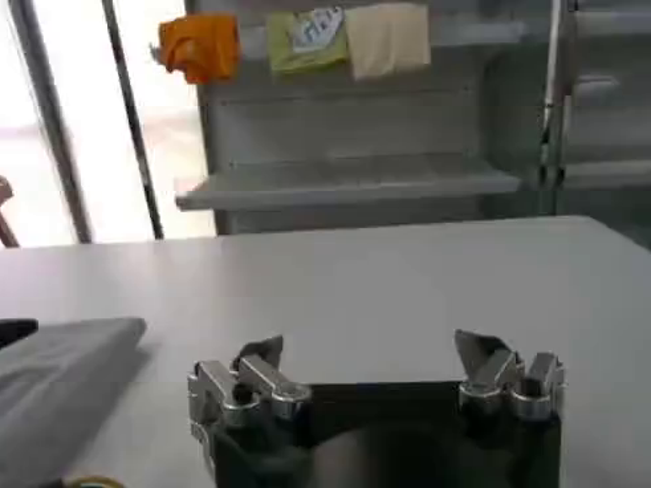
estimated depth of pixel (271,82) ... 143 centimeters
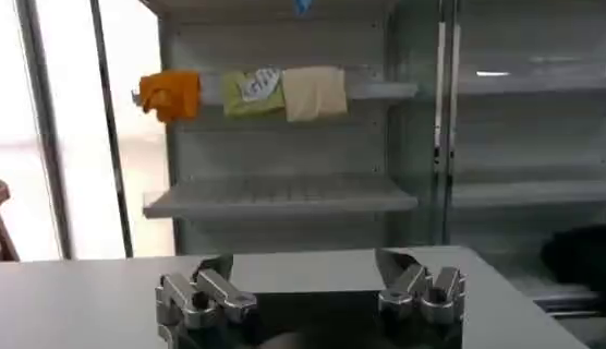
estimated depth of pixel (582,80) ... 116 centimeters
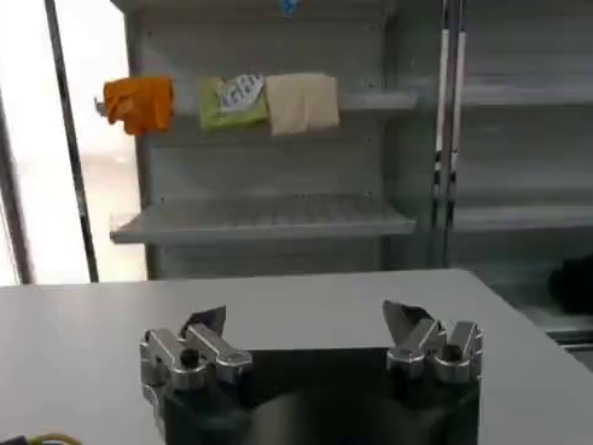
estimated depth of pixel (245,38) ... 143 centimeters
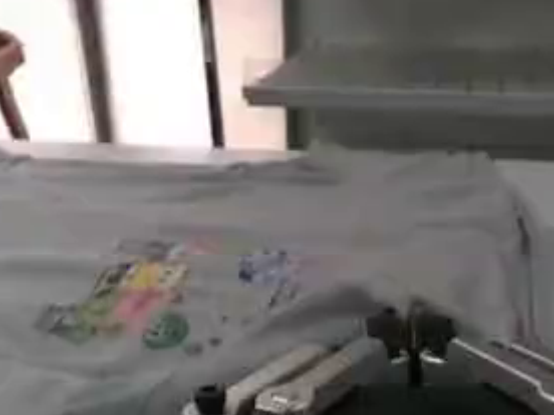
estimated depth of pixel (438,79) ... 124 centimeters
